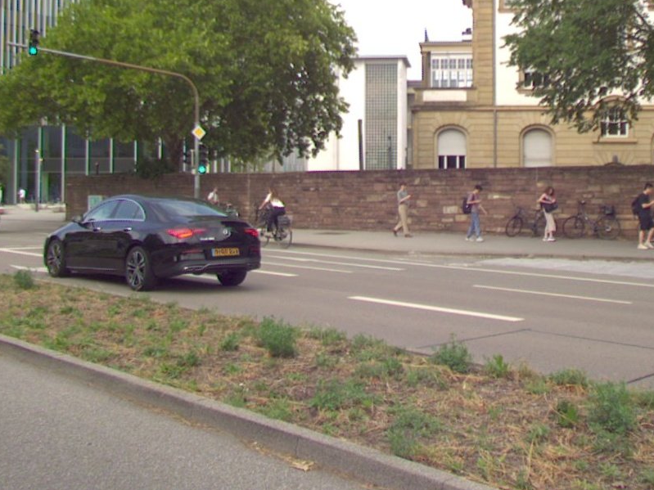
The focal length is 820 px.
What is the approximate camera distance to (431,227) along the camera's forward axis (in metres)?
28.7

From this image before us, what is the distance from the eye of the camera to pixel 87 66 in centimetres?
3297

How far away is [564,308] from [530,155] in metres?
33.7

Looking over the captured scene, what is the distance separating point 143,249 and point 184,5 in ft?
80.8

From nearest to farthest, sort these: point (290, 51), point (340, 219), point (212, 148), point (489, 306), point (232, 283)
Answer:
point (489, 306)
point (232, 283)
point (340, 219)
point (290, 51)
point (212, 148)

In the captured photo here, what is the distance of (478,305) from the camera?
11406 mm

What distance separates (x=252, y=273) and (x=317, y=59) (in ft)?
83.6

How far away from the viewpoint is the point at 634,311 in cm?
1114

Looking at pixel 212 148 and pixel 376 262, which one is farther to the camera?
pixel 212 148

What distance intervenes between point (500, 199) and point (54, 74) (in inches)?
746

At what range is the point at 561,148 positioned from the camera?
4263cm

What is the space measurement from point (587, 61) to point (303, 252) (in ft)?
31.3

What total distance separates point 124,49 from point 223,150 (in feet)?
25.2

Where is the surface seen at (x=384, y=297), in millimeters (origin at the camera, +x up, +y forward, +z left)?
(-760, 12343, -874)

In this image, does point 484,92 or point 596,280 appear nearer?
point 596,280

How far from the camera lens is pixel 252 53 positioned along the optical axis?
123ft

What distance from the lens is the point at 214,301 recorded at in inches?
447

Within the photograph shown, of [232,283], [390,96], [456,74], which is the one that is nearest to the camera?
[232,283]

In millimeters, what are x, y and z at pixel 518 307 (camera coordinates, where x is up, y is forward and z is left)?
(-835, 11265, -2664)

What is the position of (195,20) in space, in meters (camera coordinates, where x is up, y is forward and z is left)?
(9.48, 35.36, 5.70)

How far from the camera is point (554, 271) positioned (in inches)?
720

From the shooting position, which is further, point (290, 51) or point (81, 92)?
point (290, 51)

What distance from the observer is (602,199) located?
81.6 feet
